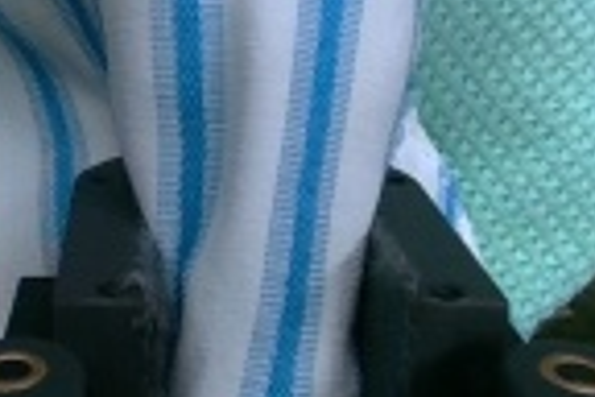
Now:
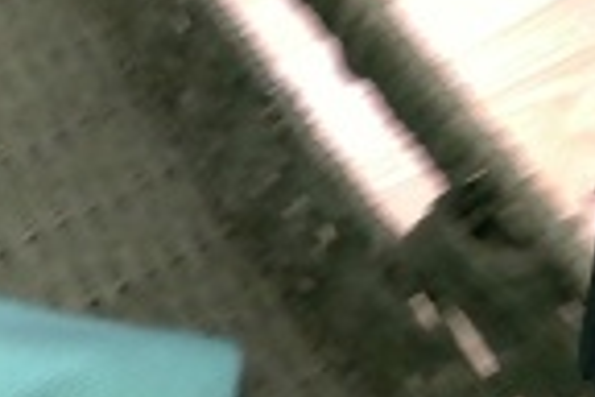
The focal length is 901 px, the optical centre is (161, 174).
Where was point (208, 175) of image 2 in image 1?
hidden
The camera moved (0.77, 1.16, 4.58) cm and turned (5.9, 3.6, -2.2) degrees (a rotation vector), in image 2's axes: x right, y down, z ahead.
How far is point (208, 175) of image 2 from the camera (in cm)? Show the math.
Same point in image 1: hidden, so can't triangulate
Depth by eye ~ 25.8 cm
